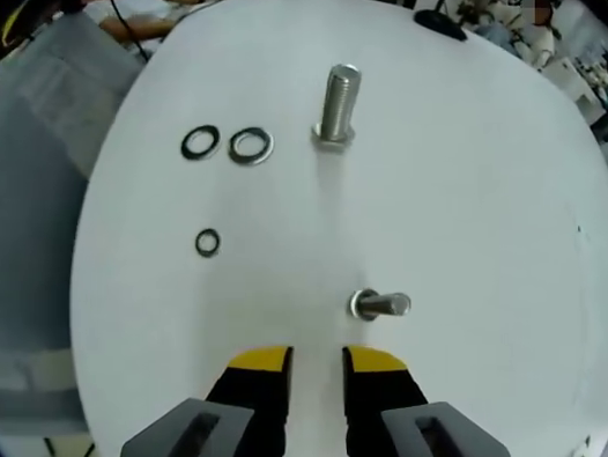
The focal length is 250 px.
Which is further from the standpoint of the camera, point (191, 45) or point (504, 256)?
point (191, 45)

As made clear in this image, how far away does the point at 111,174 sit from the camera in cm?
16.5

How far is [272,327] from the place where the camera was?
0.134m

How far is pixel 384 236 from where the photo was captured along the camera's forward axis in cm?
15.4

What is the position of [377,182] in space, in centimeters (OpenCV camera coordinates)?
(5.2, -3.3, 16.7)

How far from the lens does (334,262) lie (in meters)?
0.148

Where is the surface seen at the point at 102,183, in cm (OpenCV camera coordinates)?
(-18.1, -4.3, 16.2)

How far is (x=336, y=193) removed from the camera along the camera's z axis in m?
0.162

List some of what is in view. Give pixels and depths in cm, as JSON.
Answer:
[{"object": "small bolt", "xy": [380, 302], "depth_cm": 10.0}]

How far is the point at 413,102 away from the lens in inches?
7.81

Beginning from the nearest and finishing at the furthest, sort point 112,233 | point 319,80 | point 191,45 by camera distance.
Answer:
point 112,233 → point 319,80 → point 191,45

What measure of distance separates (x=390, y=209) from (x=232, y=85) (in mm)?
180

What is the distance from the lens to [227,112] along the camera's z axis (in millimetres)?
184

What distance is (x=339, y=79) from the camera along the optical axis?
0.117m

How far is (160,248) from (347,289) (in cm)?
12.7

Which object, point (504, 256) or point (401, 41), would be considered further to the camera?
point (401, 41)

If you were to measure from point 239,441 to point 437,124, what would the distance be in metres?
0.256

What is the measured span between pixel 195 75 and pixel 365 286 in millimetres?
256
